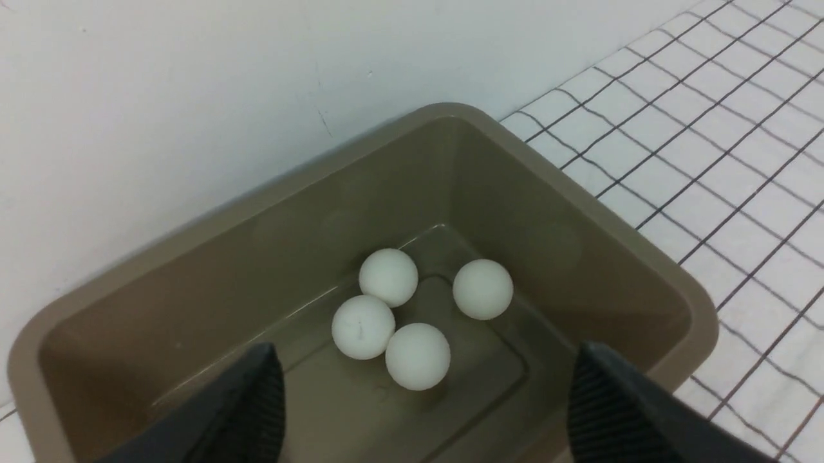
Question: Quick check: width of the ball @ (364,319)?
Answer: 3.8 centimetres

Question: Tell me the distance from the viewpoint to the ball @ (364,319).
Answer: 36.0 centimetres

